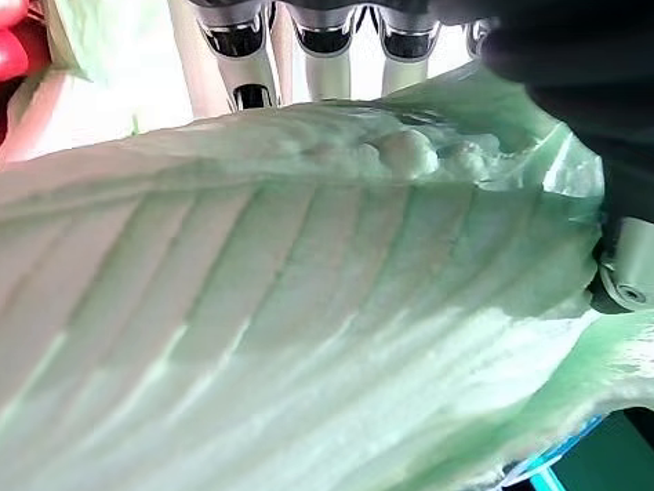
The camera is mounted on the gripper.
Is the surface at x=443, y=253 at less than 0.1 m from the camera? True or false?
true
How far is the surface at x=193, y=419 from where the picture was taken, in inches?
2.8 in
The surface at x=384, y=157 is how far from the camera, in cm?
8.5 cm
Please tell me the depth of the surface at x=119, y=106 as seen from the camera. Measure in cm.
37.0 cm
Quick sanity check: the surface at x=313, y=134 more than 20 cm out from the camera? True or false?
false
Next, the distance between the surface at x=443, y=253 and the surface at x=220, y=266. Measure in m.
0.042 m
